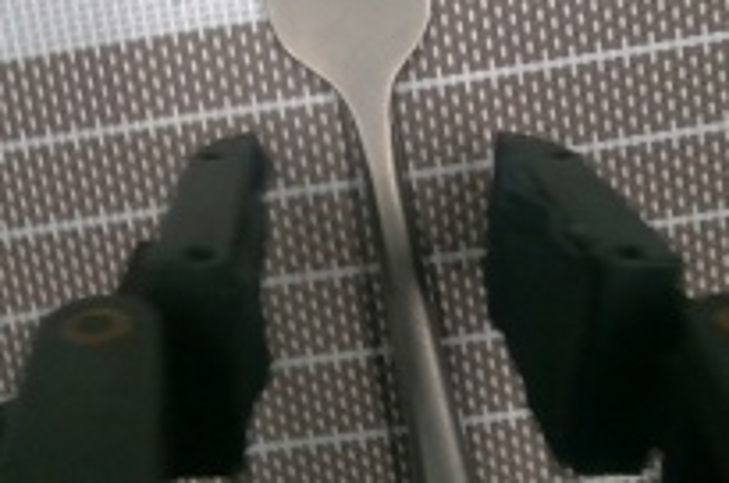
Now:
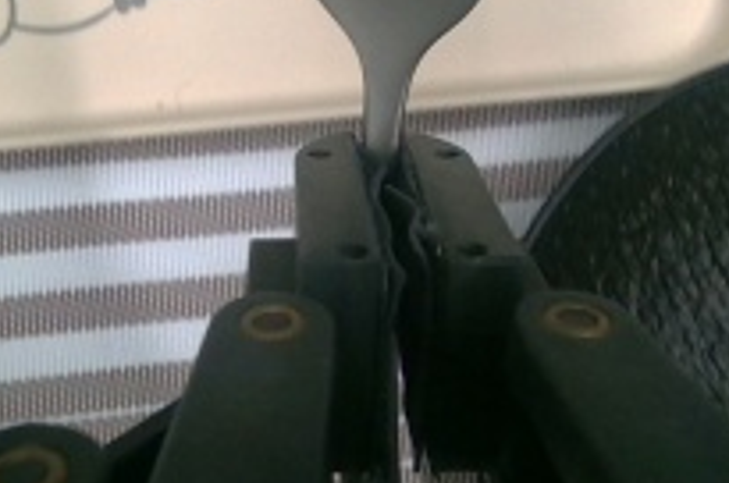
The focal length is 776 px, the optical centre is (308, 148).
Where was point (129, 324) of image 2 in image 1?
out of view
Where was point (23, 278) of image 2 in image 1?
out of view
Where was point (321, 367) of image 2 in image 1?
on the gripper
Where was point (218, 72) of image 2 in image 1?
out of view
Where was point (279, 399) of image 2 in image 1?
on the gripper
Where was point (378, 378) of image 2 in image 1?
on the gripper
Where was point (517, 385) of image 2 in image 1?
on the gripper
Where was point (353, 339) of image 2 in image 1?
on the gripper
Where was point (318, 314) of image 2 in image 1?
on the gripper
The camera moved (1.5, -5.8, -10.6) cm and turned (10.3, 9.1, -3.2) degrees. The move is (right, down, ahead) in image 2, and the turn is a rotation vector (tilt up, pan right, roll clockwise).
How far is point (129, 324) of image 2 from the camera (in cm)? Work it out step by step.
In image 1: out of view, so can't triangulate
Estimated depth ≈ 21.3 cm
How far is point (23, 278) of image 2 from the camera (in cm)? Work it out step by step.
In image 1: out of view, so can't triangulate
Estimated depth ≈ 20.9 cm
